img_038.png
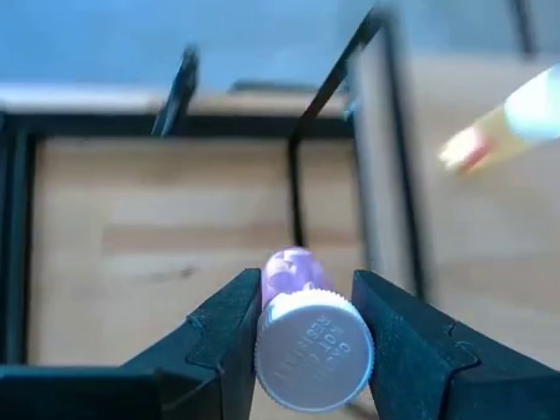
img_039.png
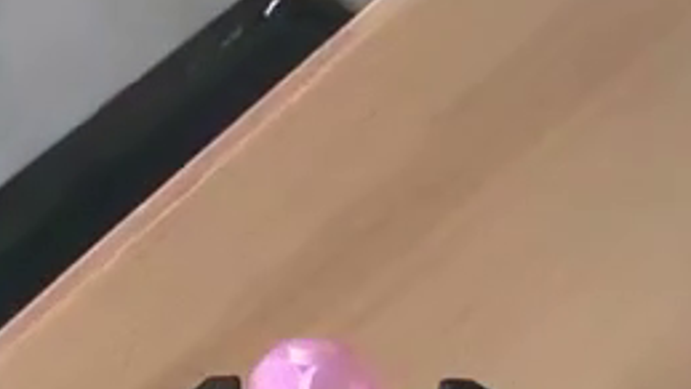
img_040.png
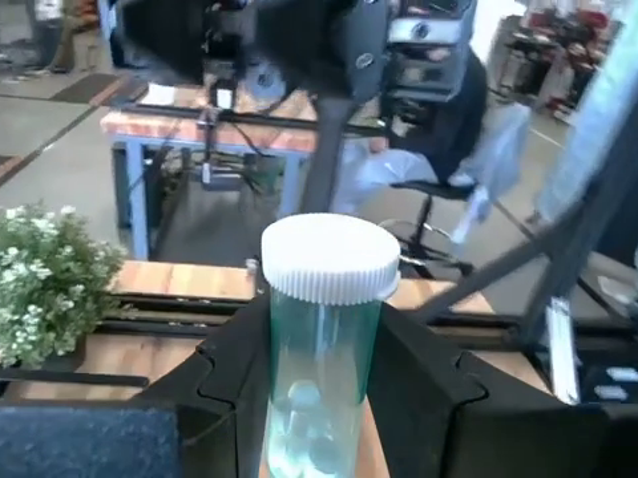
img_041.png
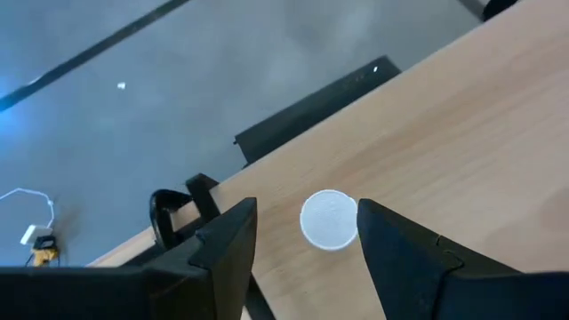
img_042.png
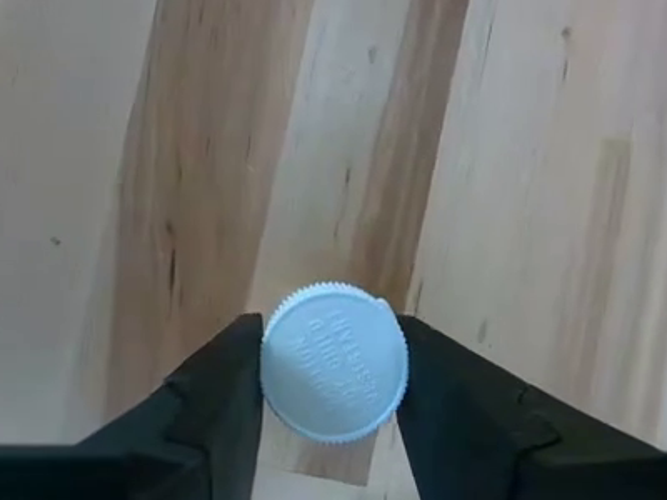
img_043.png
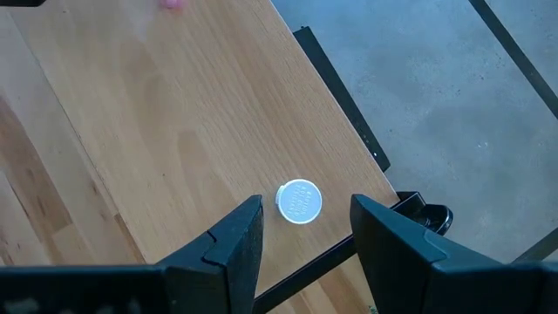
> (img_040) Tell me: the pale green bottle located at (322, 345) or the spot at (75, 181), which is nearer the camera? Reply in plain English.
The pale green bottle located at (322, 345) sits closer.
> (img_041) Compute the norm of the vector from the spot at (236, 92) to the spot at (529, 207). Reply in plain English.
Approximately 1244 mm.
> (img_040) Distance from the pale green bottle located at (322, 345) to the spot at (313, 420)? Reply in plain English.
About 22 mm, straight-line.
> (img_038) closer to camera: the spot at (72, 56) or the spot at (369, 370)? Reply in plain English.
The closer one is the spot at (369, 370).
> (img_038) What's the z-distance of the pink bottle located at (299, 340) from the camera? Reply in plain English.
Close to 83 mm.
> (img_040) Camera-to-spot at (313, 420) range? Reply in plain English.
Roughly 100 mm from the viewpoint.
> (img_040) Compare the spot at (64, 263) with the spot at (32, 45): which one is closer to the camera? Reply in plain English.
That would be the spot at (64, 263).
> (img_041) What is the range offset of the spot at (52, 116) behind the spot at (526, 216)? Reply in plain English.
It's 1247 mm deeper.
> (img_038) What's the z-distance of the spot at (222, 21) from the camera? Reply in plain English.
I'd say 1309 mm.
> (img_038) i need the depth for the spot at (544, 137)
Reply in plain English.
It's roughly 172 mm from the lens.
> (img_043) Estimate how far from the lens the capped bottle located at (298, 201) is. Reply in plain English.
Its depth is about 166 mm.
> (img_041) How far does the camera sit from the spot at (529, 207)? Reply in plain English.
Somewhere near 171 mm.
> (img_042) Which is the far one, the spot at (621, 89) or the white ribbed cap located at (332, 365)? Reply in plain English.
The spot at (621, 89) sits farther back.
